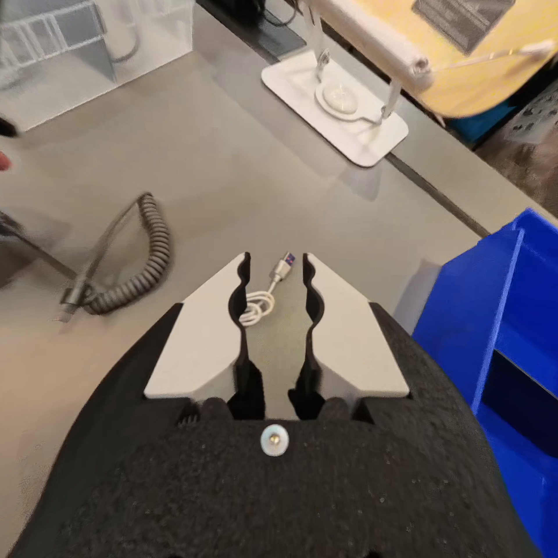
depth to the tilted wooden board located at (483, 60) (cm) = 20.7
the white stand located at (332, 102) depth from viewpoint (cm) = 36.3
the blue bin located at (483, 332) distance to camera (cm) = 16.8
the spot at pixel (19, 125) distance from lens (cm) = 23.4
true distance the white stand located at (332, 102) to the grey table located at (211, 169) (cm) = 23.1
direct distance the spot at pixel (67, 185)–the tilted wooden board located at (483, 60) (cm) = 40.3
